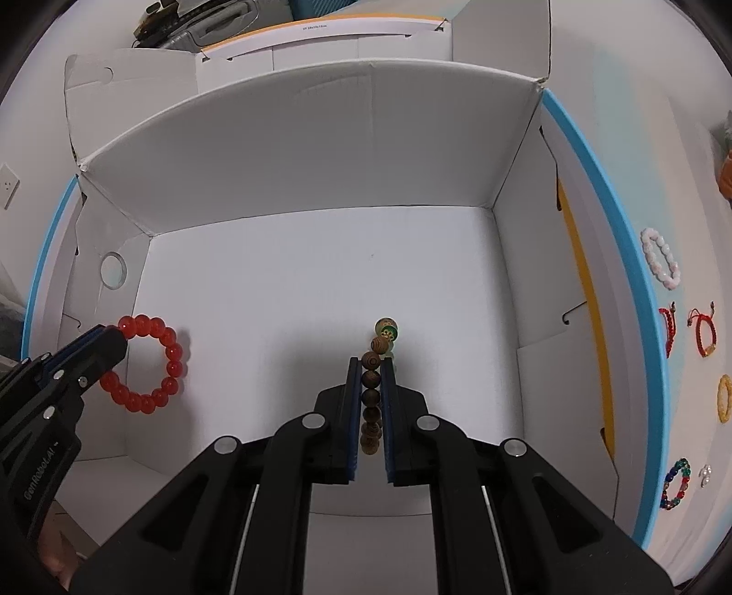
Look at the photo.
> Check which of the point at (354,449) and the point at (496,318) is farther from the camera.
The point at (496,318)
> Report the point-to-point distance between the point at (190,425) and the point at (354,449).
165 millimeters
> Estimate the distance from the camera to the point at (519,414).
155 millimeters
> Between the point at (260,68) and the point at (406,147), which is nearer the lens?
The point at (406,147)
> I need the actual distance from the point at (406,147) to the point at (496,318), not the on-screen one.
125 millimeters
